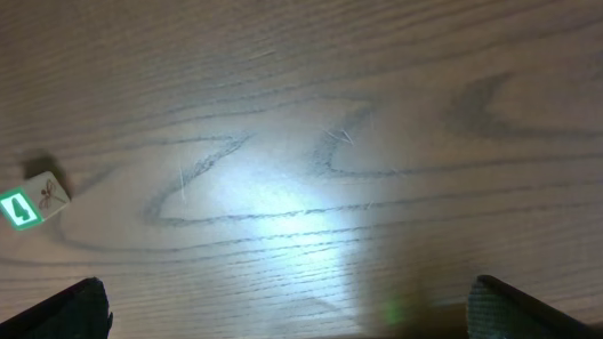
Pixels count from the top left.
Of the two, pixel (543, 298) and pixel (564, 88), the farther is pixel (543, 298).
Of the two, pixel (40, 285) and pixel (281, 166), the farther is pixel (40, 285).
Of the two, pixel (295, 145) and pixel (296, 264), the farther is pixel (296, 264).
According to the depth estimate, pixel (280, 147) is twenty-five centimetres from the camera.
